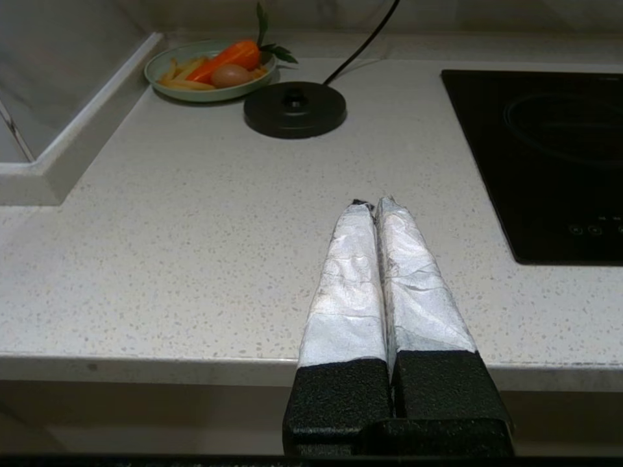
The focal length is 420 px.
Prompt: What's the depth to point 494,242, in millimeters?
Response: It's roughly 400 mm from the lens.

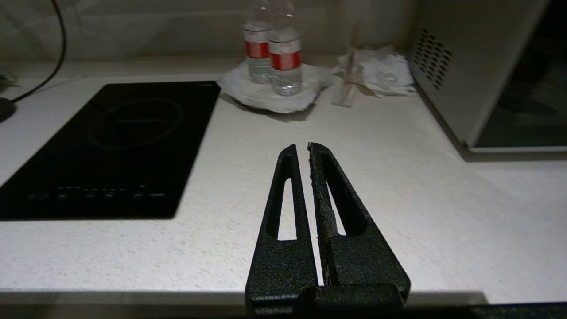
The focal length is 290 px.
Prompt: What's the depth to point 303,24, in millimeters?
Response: It's roughly 686 mm from the lens.

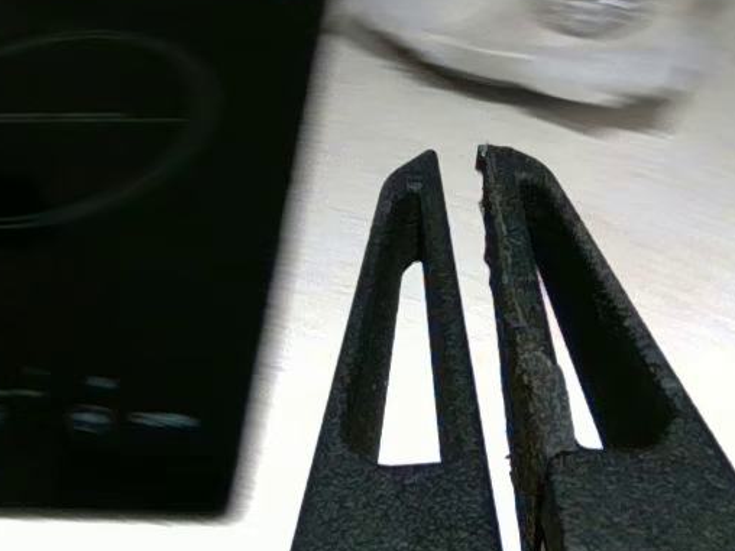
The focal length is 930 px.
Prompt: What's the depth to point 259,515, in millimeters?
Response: It's roughly 365 mm from the lens.

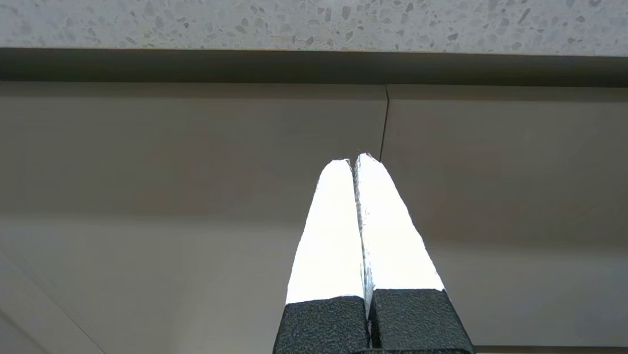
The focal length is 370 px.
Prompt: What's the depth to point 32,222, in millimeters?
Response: It's roughly 306 mm from the lens.

